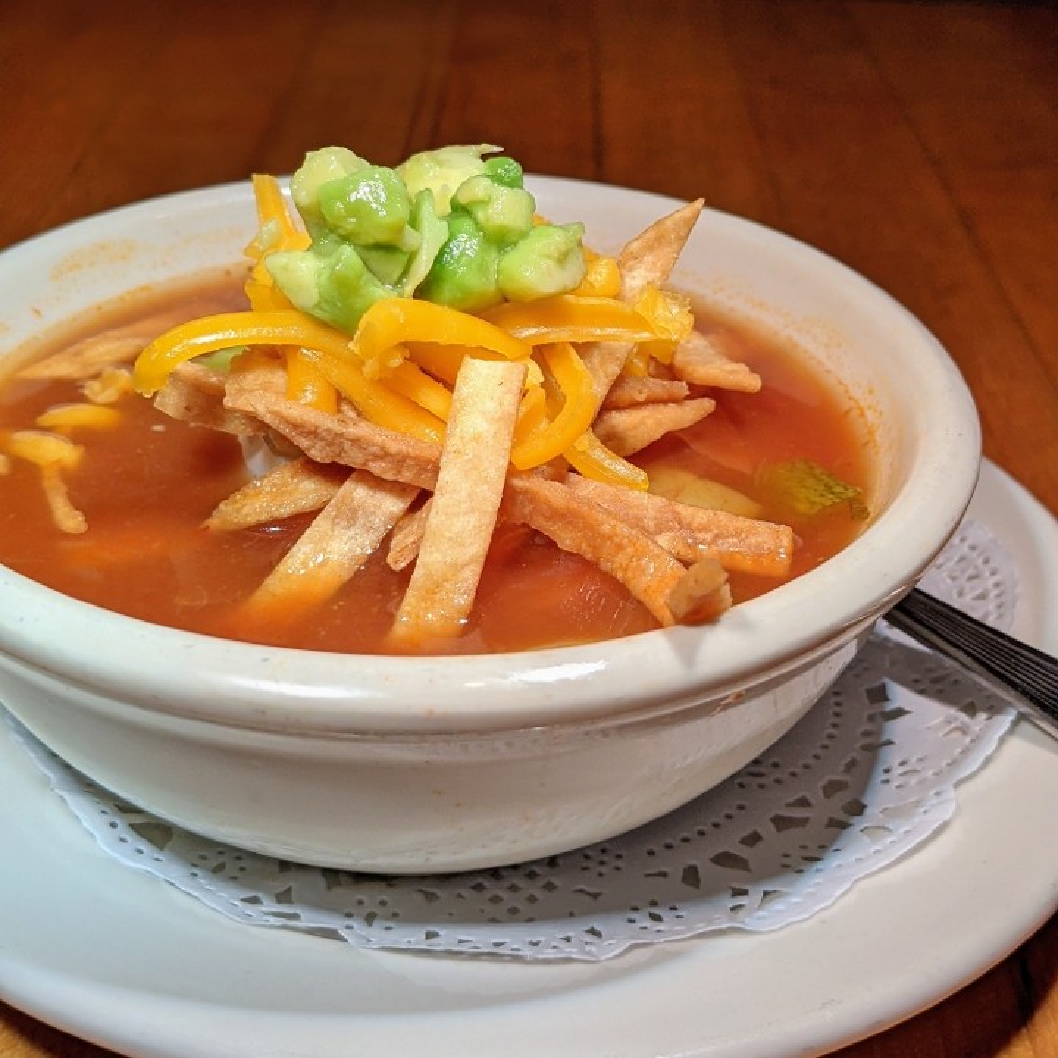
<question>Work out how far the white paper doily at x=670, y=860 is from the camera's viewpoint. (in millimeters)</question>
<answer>309</answer>
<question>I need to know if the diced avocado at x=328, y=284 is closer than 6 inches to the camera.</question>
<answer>nope</answer>
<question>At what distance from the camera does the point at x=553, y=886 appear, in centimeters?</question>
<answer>30.5</answer>
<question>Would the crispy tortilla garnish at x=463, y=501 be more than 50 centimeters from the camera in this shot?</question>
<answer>nope</answer>
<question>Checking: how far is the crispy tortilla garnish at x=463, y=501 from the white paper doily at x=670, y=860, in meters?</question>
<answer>0.066</answer>
